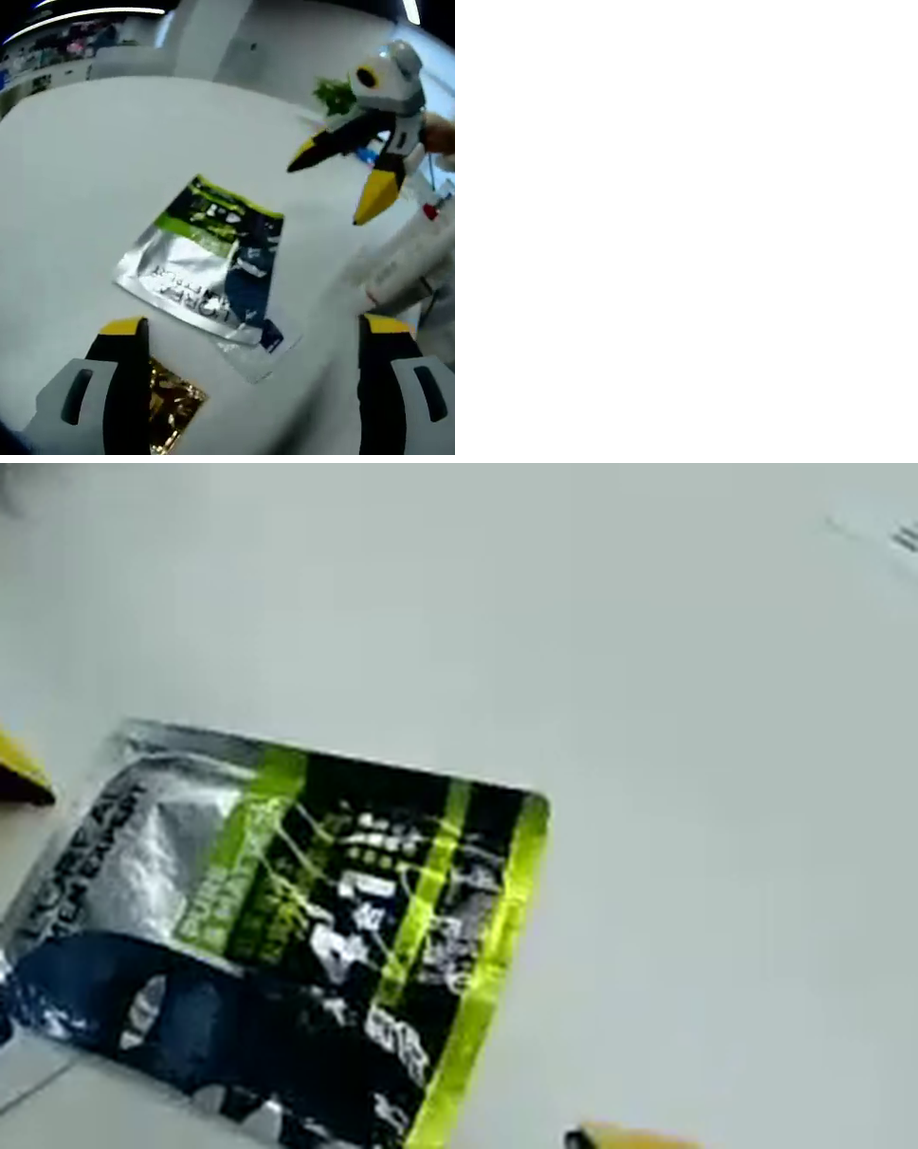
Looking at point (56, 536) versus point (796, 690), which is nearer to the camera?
point (796, 690)

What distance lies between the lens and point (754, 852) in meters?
0.203

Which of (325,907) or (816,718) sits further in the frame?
(816,718)

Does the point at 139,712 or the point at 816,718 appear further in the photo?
the point at 139,712

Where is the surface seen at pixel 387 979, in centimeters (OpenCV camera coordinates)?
(-1.8, 4.6, 19.0)

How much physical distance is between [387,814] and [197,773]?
0.068 metres

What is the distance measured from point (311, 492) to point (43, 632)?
143 mm

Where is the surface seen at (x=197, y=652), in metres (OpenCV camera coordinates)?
(-0.099, -0.061, 0.263)

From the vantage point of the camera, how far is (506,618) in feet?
0.845

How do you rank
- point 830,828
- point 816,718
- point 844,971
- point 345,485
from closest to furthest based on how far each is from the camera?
point 844,971
point 830,828
point 816,718
point 345,485

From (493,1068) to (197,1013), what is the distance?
83 mm

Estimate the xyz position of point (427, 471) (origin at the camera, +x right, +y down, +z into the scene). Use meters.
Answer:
(-0.007, -0.157, 0.315)

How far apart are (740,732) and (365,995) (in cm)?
14.4

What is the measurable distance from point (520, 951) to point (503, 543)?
0.554 ft

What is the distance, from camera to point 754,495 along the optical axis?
11.44 inches

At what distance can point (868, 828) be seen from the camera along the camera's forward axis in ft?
0.669

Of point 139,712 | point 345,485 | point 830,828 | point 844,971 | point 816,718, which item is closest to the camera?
point 844,971

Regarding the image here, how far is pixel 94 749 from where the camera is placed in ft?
0.796

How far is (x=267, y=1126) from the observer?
16.9 cm

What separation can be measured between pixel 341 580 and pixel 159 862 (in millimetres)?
135

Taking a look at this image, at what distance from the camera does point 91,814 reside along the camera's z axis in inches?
8.88

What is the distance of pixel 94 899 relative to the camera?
0.206 metres

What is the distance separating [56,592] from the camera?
0.984ft
